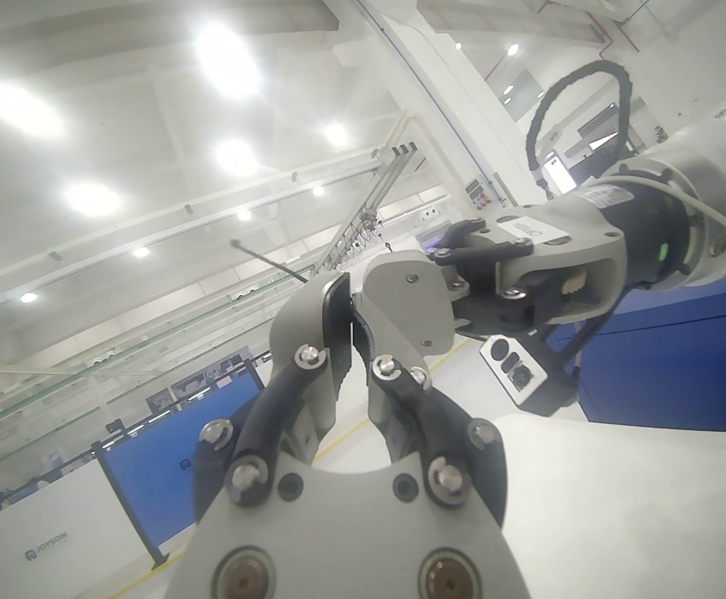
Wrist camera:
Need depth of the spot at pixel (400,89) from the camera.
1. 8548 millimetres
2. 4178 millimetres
2
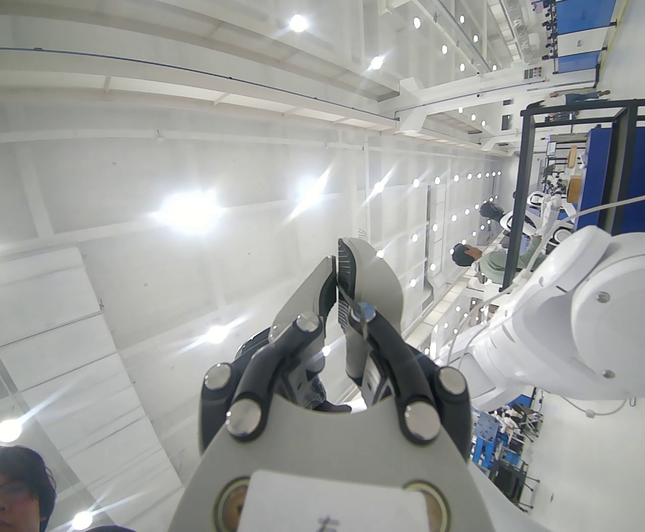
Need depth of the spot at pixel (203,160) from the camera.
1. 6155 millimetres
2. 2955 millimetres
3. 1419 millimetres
2
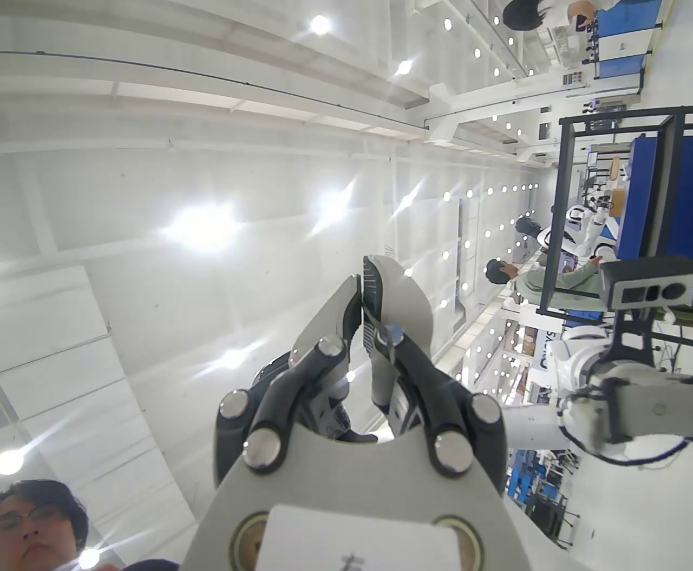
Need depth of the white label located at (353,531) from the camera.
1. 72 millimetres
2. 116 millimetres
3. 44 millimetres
3
